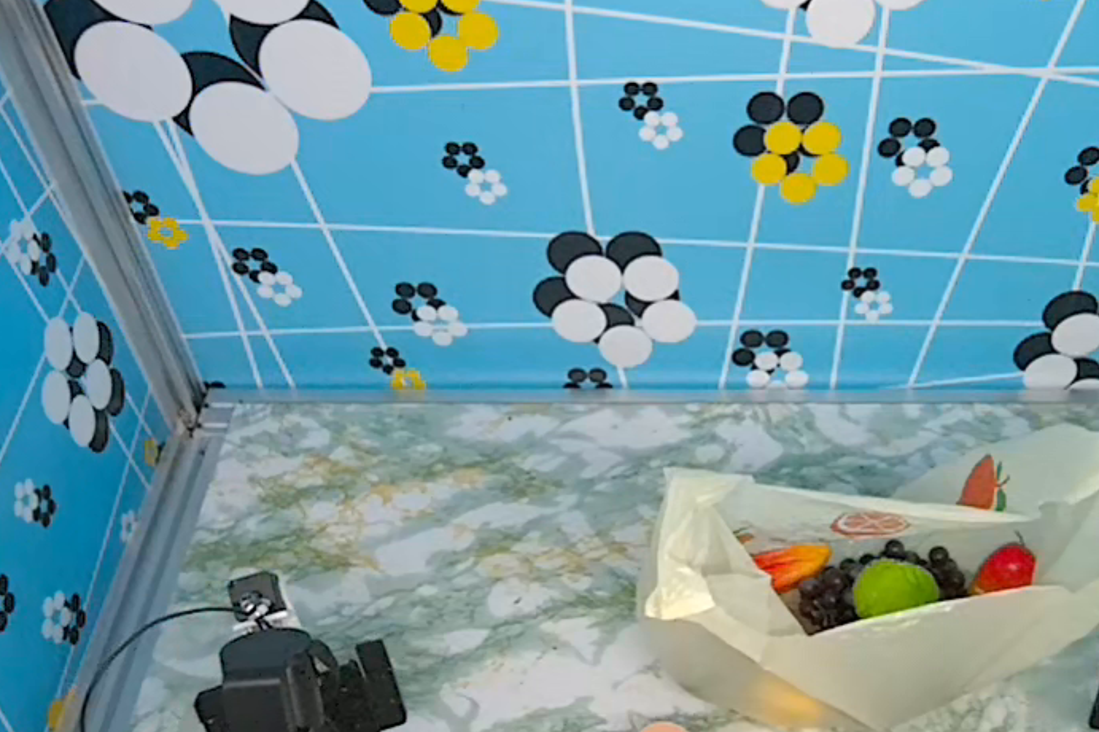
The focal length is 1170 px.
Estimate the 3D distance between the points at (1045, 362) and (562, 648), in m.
0.599
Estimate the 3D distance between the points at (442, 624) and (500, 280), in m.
0.350
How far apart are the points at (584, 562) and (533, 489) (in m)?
0.108
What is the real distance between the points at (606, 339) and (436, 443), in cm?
20.6
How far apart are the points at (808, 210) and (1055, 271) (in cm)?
25.8
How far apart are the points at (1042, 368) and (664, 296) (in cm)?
41.0
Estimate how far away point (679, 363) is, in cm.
124.6
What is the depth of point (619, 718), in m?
0.994
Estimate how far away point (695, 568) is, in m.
0.728
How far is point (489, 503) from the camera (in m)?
1.149
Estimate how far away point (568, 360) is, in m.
1.234
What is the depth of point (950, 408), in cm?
122.5
